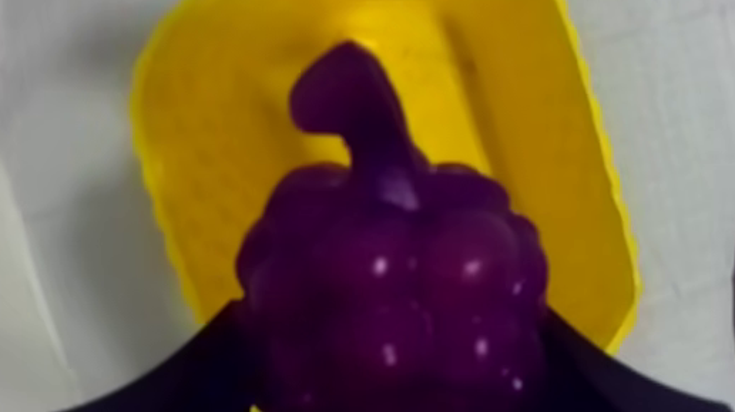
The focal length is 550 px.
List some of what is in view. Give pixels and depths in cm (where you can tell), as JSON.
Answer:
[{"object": "basket", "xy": [576, 157], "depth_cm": 23.1}, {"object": "grapes", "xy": [393, 288]}]

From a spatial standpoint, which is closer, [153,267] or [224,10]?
[224,10]

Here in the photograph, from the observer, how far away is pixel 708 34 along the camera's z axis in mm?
288

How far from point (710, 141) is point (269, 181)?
27.8cm

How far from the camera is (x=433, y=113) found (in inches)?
12.71

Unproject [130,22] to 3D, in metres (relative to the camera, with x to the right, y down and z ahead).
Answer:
(-0.165, -0.126, 0.342)

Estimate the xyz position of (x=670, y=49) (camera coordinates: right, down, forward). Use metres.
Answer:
(0.188, -0.096, 0.295)

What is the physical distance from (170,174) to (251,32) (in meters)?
0.09

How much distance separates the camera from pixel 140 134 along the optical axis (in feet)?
0.74

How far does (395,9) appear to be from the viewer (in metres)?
0.31

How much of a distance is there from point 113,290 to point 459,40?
30.1 cm

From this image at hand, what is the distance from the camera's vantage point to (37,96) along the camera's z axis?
36.4 cm

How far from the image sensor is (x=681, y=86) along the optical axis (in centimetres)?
29.7

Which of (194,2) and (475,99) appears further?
(475,99)

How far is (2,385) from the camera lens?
0.34 meters

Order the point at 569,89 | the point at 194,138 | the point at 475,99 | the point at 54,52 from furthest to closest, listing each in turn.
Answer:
the point at 54,52
the point at 475,99
the point at 194,138
the point at 569,89

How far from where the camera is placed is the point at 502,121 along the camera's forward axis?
309 mm

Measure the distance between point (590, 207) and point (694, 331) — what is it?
0.582 feet
